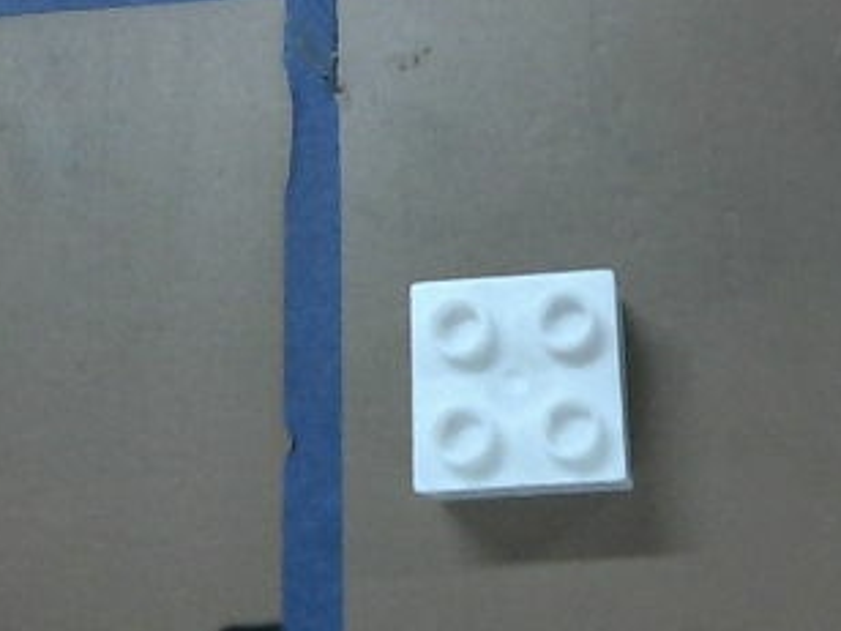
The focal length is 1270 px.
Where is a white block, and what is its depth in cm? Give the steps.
Location: (517, 356)
Edges: (511, 277), (522, 492)
Span in pixels = sqrt((522 - 511)**2 + (492 - 277)**2) = 215 px
Actual span ~ 3.2 cm
Depth = focal length * actual span / span in pixels = 1270 * 3.2 / 215 = 18.9 cm
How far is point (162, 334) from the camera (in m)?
0.218
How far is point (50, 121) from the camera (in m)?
0.231
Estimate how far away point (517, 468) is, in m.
0.185
